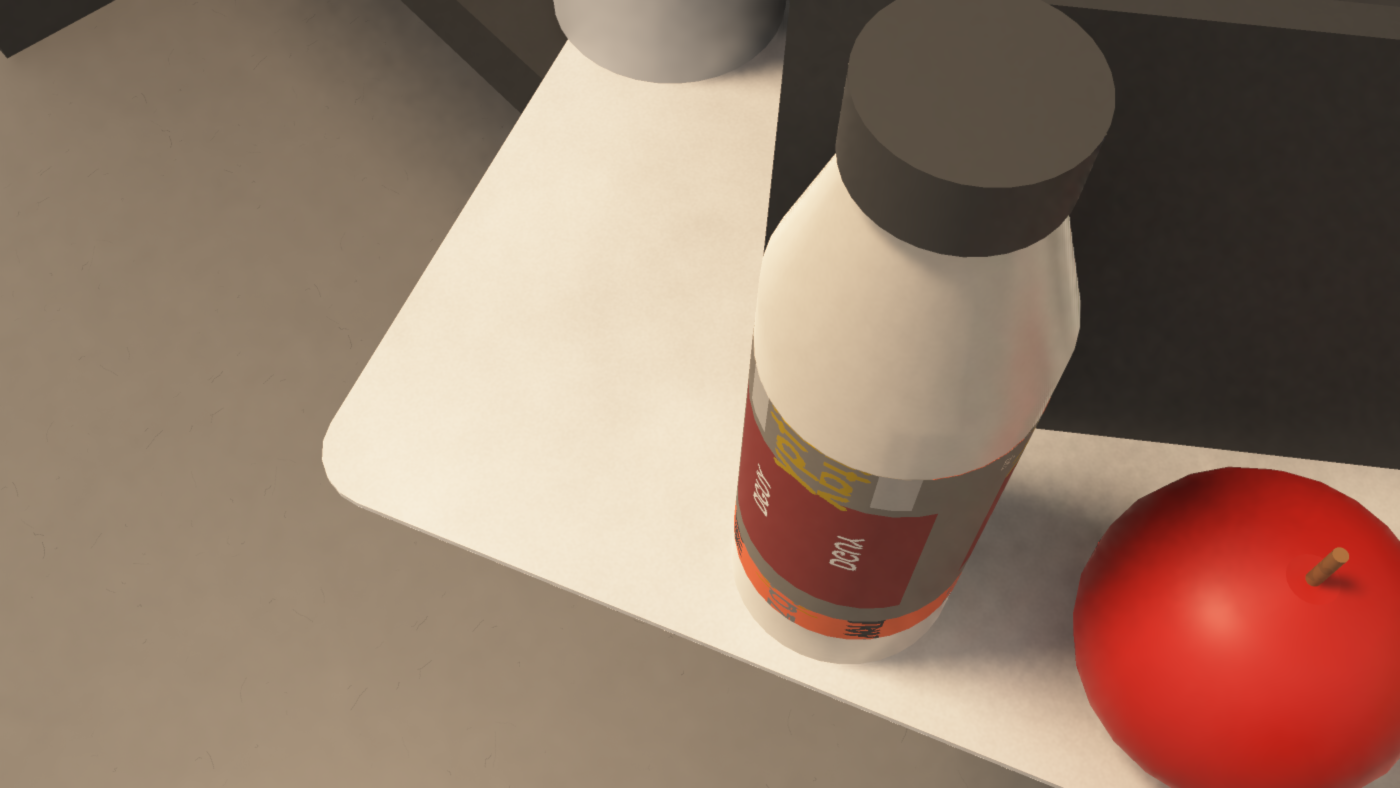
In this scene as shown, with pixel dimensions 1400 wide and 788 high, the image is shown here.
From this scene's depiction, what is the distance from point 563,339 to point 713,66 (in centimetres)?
8.3

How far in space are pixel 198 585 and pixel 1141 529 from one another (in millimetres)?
878

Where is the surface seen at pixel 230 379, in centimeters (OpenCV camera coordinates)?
(-36.9, -1.1, 106.7)

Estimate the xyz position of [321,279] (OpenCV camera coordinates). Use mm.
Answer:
(-311, -94, 1114)

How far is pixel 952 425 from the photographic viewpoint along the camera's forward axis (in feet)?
0.584

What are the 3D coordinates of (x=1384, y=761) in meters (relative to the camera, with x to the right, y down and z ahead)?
(0.110, 0.059, 0.219)

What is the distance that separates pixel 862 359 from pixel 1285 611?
0.091 meters

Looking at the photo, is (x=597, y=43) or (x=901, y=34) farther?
(x=597, y=43)

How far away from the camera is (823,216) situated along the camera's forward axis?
171 millimetres

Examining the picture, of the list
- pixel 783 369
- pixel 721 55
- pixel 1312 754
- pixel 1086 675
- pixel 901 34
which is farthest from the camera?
pixel 721 55

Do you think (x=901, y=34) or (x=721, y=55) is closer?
(x=901, y=34)

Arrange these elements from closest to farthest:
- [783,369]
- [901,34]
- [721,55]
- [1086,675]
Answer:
[901,34] → [783,369] → [1086,675] → [721,55]

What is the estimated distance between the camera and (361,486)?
0.281 meters

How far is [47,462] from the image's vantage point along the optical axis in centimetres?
102.9

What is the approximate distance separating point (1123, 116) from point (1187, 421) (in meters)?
0.097

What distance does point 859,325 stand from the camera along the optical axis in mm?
171

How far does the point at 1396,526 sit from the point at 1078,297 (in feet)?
0.456

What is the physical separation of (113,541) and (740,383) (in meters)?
0.838

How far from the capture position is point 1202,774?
8.77 inches

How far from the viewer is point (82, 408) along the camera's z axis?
3.450ft

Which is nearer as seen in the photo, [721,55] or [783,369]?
[783,369]

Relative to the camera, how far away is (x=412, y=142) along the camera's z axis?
1.185 m

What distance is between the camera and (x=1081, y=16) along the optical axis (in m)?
0.188
